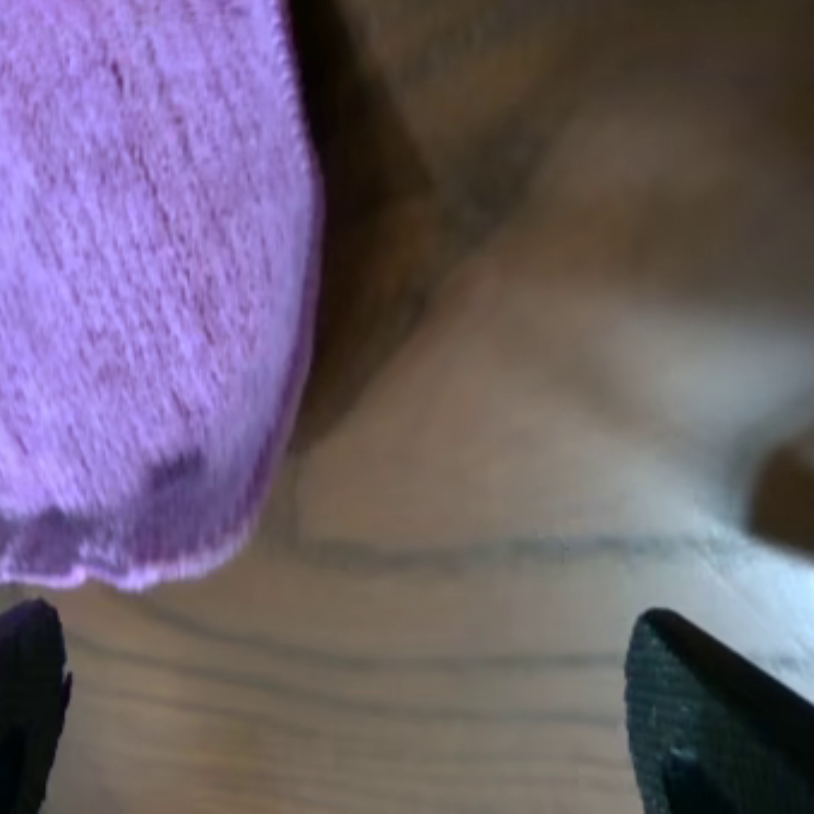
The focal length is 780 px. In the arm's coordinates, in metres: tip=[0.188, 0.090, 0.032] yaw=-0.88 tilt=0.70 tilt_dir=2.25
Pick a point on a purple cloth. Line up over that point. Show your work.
Purple cloth: pixel (25, 106)
Going straight down, the gripper lands at: (528, 501)
Offset right in the picture ≈ -0.136 m
Offset up in the picture ≈ 0.054 m
Picture right, in the arm's axes = (cos(yaw), sin(yaw)) = (cos(-0.88), sin(-0.88)) = (0.637, -0.771)
Picture up, in the arm's axes = (-sin(yaw), cos(yaw)) = (0.771, 0.637)
Move = offset right · picture right + offset up · picture up = -0.136 · (0.637, -0.771) + 0.054 · (0.771, 0.637) = (-0.045, 0.139) m
Target = tip + move = (0.188, 0.090) + (-0.045, 0.139) = (0.143, 0.229) m
Length of the move = √((-0.045)² + 0.139²) = 0.146 m
Lined up before moving (within 0.02 m)? 0.146 ≥ 0.02, so no
